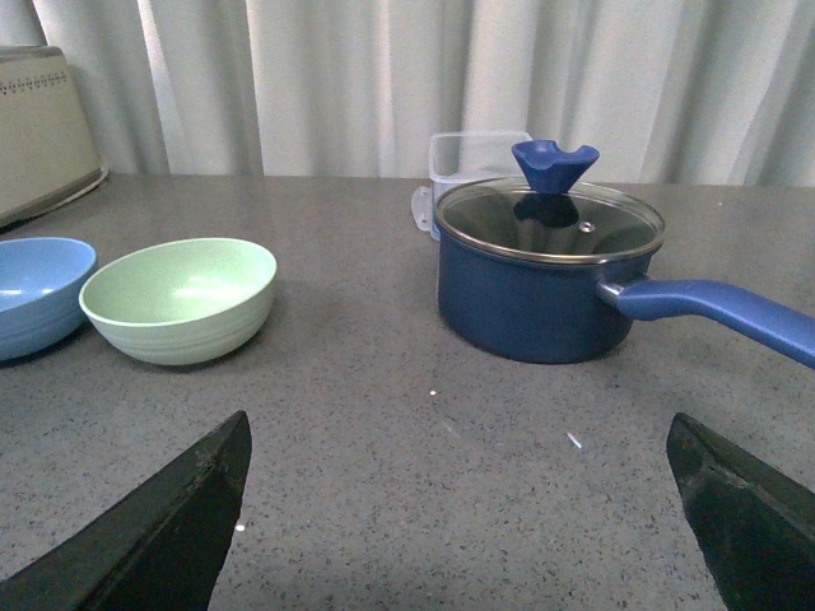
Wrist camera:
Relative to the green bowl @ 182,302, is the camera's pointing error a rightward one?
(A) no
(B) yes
(B) yes
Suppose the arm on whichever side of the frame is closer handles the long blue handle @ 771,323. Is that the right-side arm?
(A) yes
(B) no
(A) yes
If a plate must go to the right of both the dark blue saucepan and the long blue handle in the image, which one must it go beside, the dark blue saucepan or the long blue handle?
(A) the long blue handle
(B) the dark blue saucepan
(A) the long blue handle
